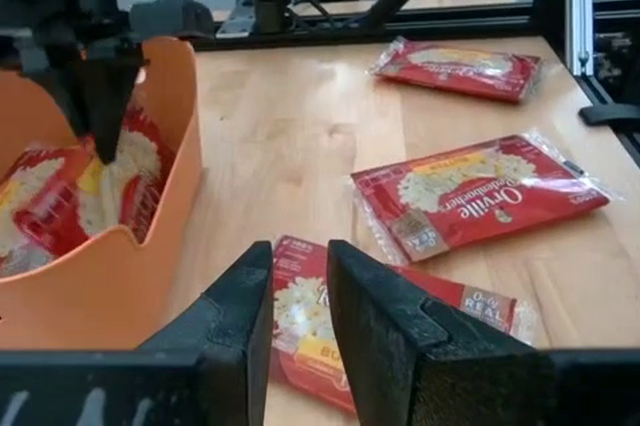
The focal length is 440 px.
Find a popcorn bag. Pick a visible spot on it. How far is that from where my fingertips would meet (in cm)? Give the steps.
Where the fingertips would meet: at (300, 265), depth ≈ 11.0 cm
Popcorn bag: at (446, 200), depth ≈ 33.6 cm
Forward = object depth − fingertip depth = 33.6 − 11.0 = 22.6 cm
Right of the fingertips ≈ 13.4 cm
Down from the fingertips ≈ -1.0 cm
Total distance = √(forward² + right² + down²) = √(22.6² + 13.4² + (-1.0)²) = 26.3 cm
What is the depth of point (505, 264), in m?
0.301
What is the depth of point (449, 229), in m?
0.314
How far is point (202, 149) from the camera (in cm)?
45.8
